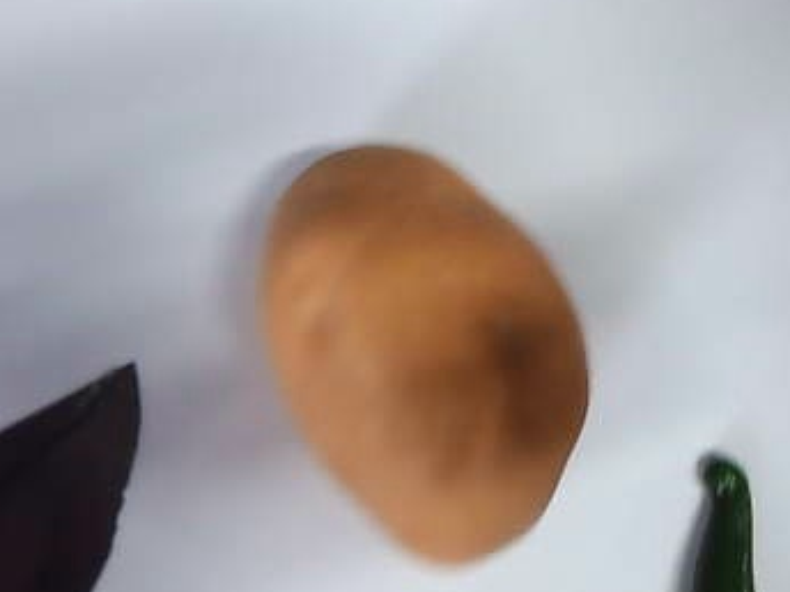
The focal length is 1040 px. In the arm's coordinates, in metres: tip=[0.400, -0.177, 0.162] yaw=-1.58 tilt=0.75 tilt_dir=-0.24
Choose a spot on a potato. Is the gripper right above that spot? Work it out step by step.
Potato: at (426, 349)
Where the gripper would land: (415, 462)
Gap right in the picture ≈ 0.001 m
Gap up in the picture ≈ 0.021 m
Picture right, in the arm's axes = (cos(yaw), sin(yaw)) = (cos(-1.58), sin(-1.58)) = (-0.009, -1.000)
Picture up, in the arm's axes = (-sin(yaw), cos(yaw)) = (1.000, -0.009)
Move = gap right * picture right + gap up * picture up = 0.001 * (-0.009, -1.000) + 0.021 * (1.000, -0.009) = (0.021, -0.001) m
Goal = tip + move = (0.400, -0.177) + (0.021, -0.001) = (0.421, -0.178) m
Length of the move = sqrt(0.021^2 + (-0.001)^2) = 0.021 m
Lined up (within 0.02 m)? 0.021 >= 0.02, so no
